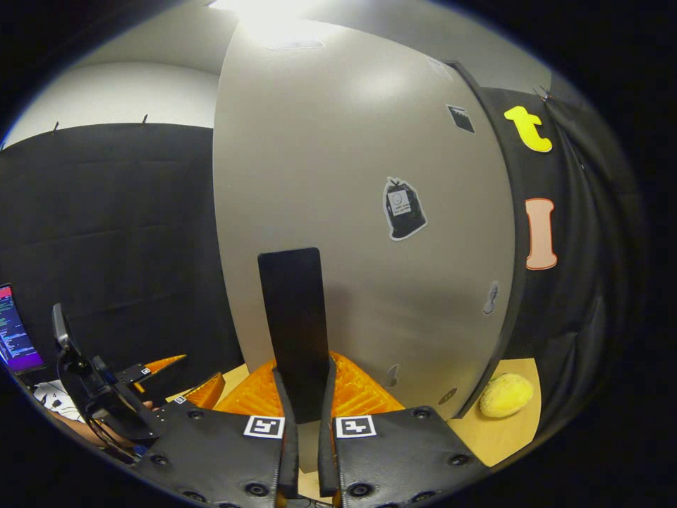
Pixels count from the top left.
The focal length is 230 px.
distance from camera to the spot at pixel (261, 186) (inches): 5.9
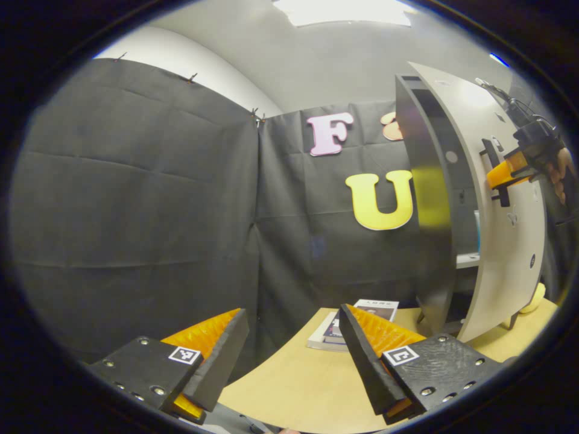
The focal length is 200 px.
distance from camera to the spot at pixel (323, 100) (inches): 100.2
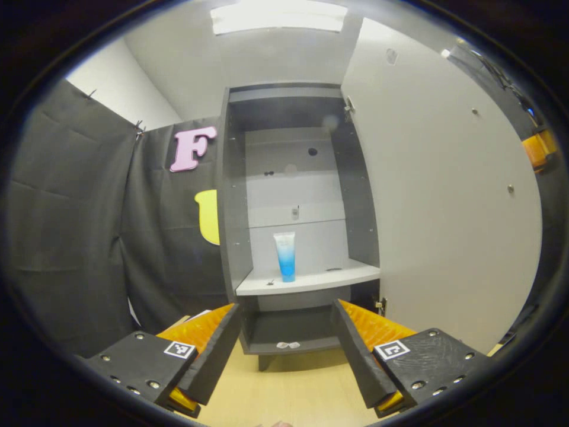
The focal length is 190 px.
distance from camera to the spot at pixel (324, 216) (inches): 28.7
